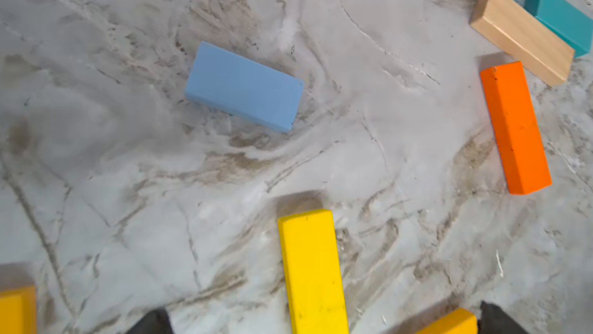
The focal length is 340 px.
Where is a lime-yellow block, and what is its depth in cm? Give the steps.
Position in the image: (307, 237)
Edge pixels: (289, 310), (345, 302)
Size in pixels = sqrt((345 - 289)**2 + (310 - 302)**2) = 57 px
Real size ~ 3.1 cm
Depth = focal length * real size / size in pixels = 340 * 3.1 / 57 = 18.5 cm
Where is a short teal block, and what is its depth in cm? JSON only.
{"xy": [549, 8], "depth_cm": 27.6}
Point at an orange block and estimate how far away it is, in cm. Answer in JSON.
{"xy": [504, 80], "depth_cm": 25.1}
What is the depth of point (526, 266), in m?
0.253
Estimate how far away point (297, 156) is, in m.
0.209
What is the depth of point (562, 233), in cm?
26.8
